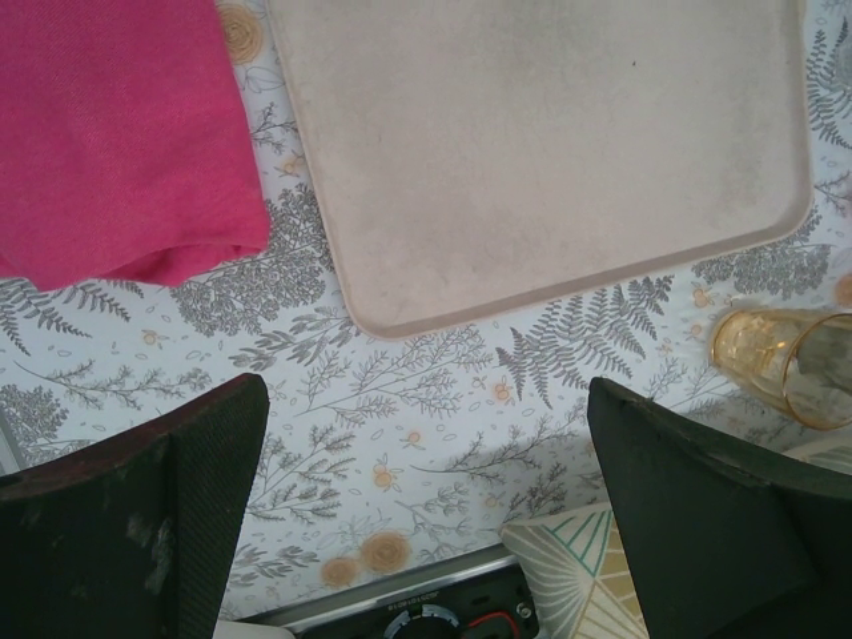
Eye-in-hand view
The pale pink-beige rectangular tray at pixel (513,153) is where the bright pink cloth at pixel (128,172) has to end up. Which way does it move, left or right?
=> right
In this photo, with respect to the patterned pillow at pixel (569,553), does the bright pink cloth at pixel (128,172) appear left or right?
=> left
Should the patterned pillow at pixel (569,553) go down or up in the frame in order to reach the pale pink-beige rectangular tray at pixel (513,153)?
=> up
With respect to the picture, does the bright pink cloth at pixel (128,172) head down or up to reach the patterned pillow at pixel (569,553)?
=> down
